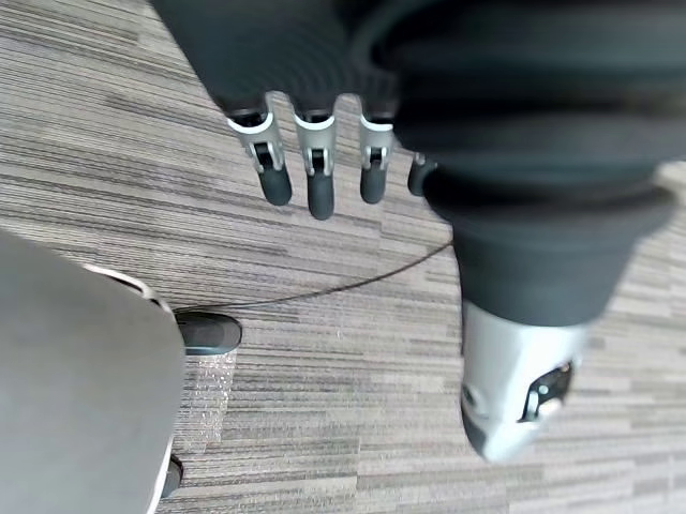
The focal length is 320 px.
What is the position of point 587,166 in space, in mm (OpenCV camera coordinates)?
(55, -23, 76)

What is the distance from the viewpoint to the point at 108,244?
511 mm

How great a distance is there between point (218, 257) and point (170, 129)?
231mm

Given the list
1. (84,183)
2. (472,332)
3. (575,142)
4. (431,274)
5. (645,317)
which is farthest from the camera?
(645,317)

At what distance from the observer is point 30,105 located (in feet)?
1.613

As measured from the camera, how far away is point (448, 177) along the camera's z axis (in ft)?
0.301

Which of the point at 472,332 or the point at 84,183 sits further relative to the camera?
the point at 84,183

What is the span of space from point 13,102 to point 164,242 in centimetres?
29.5

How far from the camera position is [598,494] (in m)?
0.828

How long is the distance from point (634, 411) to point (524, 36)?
1.217m

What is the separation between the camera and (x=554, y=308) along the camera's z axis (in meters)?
0.111

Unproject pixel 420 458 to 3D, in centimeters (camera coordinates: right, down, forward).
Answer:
(14.0, 39.1, 66.0)

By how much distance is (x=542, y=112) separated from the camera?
6.9 cm

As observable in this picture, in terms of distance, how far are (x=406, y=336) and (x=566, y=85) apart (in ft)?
2.095

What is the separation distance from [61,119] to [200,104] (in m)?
0.206

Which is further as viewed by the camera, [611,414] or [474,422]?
[611,414]

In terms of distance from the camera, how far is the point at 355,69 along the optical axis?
2.77 inches

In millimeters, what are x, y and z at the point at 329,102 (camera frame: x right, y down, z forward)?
(-6, -46, 92)

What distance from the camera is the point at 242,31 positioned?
0.064 metres

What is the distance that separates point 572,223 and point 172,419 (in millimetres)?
199

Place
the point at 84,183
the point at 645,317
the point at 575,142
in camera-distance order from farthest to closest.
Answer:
the point at 645,317 > the point at 84,183 > the point at 575,142

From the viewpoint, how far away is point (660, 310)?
98.8 cm

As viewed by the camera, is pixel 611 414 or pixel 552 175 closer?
pixel 552 175
